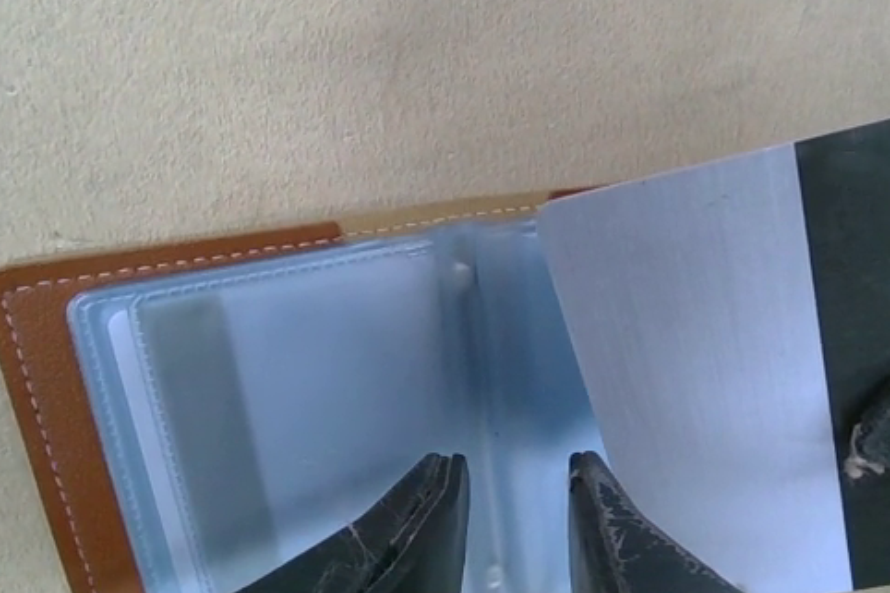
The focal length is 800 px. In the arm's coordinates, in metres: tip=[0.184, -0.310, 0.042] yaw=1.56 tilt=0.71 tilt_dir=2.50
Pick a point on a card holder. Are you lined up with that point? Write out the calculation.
Card holder: pixel (287, 370)
Where the gripper would land, going straight down: (472, 430)
Gap right in the image ≈ -0.036 m
Gap up in the image ≈ 0.019 m
Image right, in the arm's axes = (cos(yaw), sin(yaw)) = (cos(1.56), sin(1.56)) = (0.011, 1.000)
Image up, in the arm's axes = (-sin(yaw), cos(yaw)) = (-1.000, 0.011)
Move = gap right · image right + gap up · image up = -0.036 · (0.011, 1.000) + 0.019 · (-1.000, 0.011) = (-0.019, -0.036) m
Target = tip + move = (0.184, -0.310) + (-0.019, -0.036) = (0.165, -0.346) m
Distance to move = √((-0.019)² + (-0.036)²) = 0.041 m
Lined up (within 0.02 m)? 0.041 ≥ 0.02, so no
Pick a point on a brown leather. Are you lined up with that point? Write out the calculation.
Brown leather: pixel (30, 290)
Where the gripper would land, going straight down: (472, 430)
Gap right in the image ≈ -0.074 m
Gap up in the image ≈ 0.035 m
Image right, in the arm's axes = (cos(yaw), sin(yaw)) = (cos(1.56), sin(1.56)) = (0.011, 1.000)
Image up, in the arm's axes = (-sin(yaw), cos(yaw)) = (-1.000, 0.011)
Move = gap right · image right + gap up · image up = -0.074 · (0.011, 1.000) + 0.035 · (-1.000, 0.011) = (-0.036, -0.074) m
Target = tip + move = (0.184, -0.310) + (-0.036, -0.074) = (0.148, -0.384) m
Distance to move = √((-0.036)² + (-0.074)²) = 0.082 m
Lined up (within 0.02 m)? 0.082 ≥ 0.02, so no
